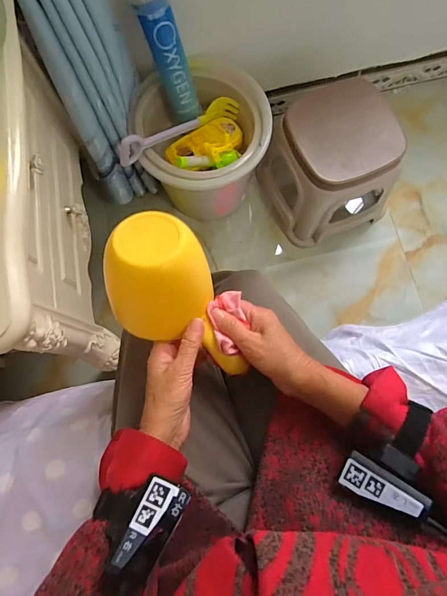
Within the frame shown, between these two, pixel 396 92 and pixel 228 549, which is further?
pixel 396 92

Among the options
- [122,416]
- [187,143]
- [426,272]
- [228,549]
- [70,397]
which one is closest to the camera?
[228,549]

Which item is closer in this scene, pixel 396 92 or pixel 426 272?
pixel 426 272

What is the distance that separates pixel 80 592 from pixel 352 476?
223 millimetres

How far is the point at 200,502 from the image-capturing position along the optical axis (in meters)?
0.336

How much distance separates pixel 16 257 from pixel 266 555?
373mm

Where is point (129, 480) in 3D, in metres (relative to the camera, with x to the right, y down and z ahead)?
(-0.076, 0.148, 0.302)

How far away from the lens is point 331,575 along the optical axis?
216mm

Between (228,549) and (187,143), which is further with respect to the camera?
(187,143)

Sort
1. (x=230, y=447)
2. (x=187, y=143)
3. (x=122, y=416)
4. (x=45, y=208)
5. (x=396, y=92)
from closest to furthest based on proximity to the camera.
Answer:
(x=230, y=447) → (x=122, y=416) → (x=45, y=208) → (x=187, y=143) → (x=396, y=92)

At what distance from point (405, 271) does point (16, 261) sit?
922mm

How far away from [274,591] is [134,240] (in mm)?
269

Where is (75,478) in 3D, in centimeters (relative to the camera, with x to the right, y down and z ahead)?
(-17.4, 21.2, 43.8)

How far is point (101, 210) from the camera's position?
104.6cm

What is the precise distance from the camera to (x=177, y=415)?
33.9cm

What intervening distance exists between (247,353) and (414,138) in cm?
109.5

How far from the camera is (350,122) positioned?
0.829 metres

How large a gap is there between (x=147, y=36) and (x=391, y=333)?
0.686m

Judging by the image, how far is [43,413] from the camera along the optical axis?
51.9cm

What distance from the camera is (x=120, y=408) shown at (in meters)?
0.441

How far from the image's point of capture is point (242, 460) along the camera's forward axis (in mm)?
391

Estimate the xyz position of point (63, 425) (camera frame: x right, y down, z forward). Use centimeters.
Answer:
(-19.9, 15.9, 46.7)

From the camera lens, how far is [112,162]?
33.12 inches
